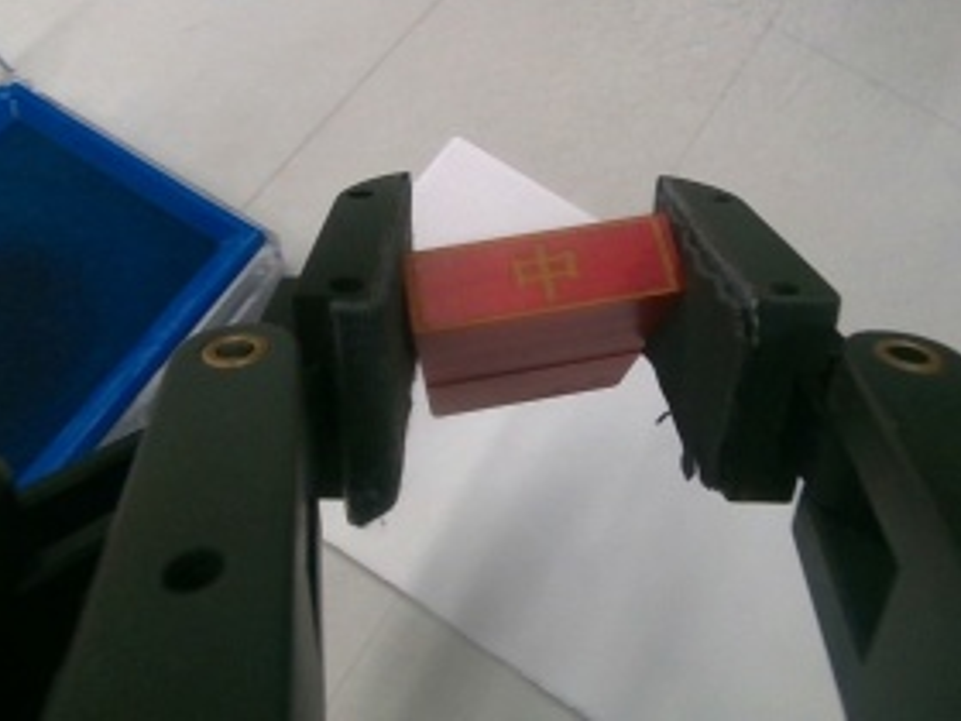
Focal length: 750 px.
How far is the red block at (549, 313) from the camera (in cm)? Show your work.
Actual size ≈ 3.4 cm
Edge pixels: (417, 335), (678, 292)
Size in the image = √((678 − 417)² + (335 − 292)²) = 265 px
Distance = focal length × actual size / size in the image = 750 × 3.4 / 265 = 9.6 cm
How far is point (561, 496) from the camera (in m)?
0.176
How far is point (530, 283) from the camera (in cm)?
9.5
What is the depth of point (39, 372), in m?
0.165
